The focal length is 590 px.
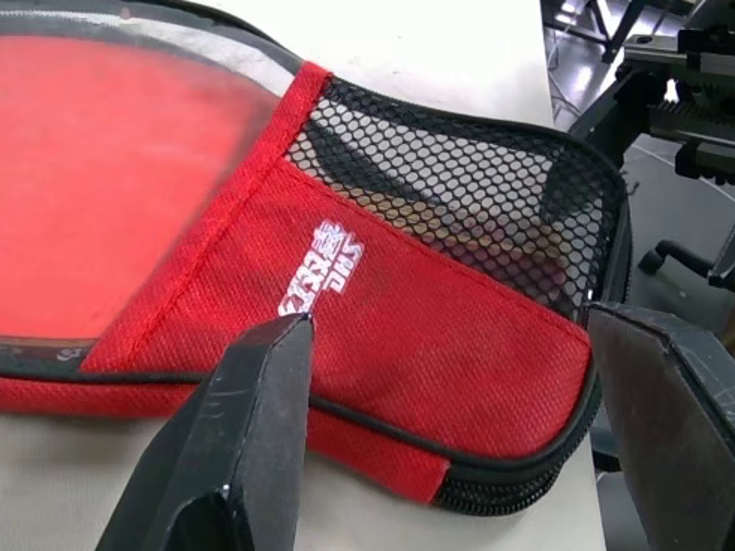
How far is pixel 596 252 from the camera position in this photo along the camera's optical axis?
17.8 cm

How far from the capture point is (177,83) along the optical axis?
23.2 centimetres

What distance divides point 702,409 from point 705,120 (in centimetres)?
16.4

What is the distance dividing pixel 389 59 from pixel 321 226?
0.576 ft

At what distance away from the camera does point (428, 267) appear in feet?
0.577

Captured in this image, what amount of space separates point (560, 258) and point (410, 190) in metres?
0.053

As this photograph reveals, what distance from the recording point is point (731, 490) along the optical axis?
2.46 inches

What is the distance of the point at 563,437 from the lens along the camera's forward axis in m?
0.151

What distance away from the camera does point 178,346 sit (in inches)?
5.94

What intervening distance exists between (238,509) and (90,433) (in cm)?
9.8

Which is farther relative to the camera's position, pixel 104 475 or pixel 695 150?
pixel 695 150

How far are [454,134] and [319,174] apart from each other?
0.165ft

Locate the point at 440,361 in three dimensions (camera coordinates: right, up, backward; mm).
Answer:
(20, -23, -158)

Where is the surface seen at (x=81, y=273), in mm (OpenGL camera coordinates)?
(-79, 1, -165)

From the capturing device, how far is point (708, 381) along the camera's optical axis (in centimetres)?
7.1

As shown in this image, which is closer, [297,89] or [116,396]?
[116,396]

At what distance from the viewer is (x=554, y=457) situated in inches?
5.88

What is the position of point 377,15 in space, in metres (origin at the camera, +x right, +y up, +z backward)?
(0.006, 0.158, -0.351)

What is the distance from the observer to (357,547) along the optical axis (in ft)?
0.478

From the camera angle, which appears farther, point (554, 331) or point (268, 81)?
point (268, 81)
